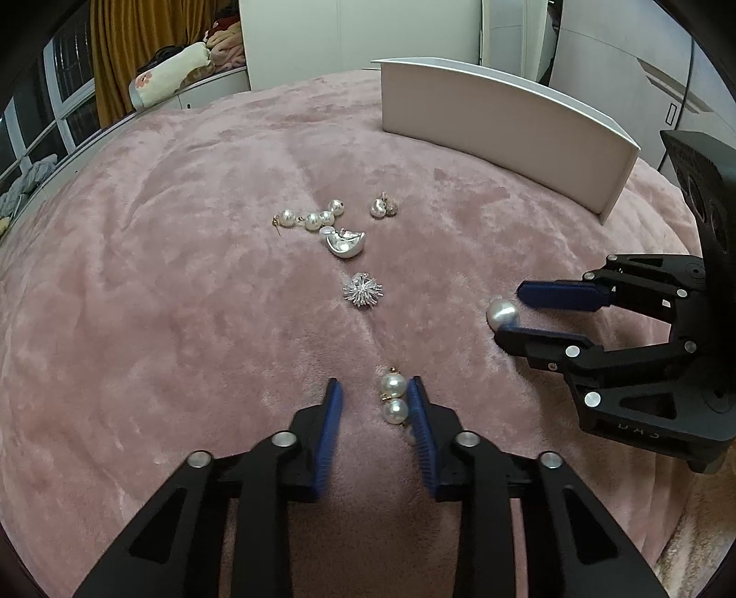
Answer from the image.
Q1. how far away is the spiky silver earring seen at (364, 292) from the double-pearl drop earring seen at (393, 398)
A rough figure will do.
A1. About 58 millimetres

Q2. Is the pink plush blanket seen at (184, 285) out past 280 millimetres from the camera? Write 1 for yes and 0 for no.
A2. 0

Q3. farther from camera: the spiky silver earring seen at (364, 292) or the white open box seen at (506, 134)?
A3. The white open box

